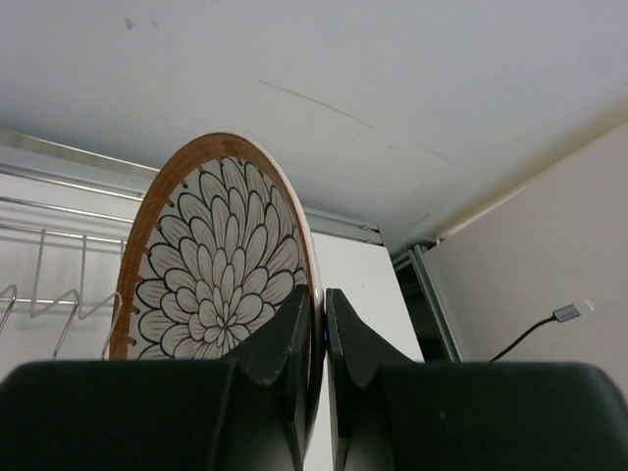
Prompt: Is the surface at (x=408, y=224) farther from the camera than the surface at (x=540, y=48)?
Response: yes

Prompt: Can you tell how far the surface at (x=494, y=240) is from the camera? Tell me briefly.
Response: Approximately 73.9 centimeters.

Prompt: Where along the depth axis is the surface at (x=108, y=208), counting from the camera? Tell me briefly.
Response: Roughly 38.8 centimeters from the viewpoint.

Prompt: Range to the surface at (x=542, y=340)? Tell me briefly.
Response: 65.4 centimeters from the camera.

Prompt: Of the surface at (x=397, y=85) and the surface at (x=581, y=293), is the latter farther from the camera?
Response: yes

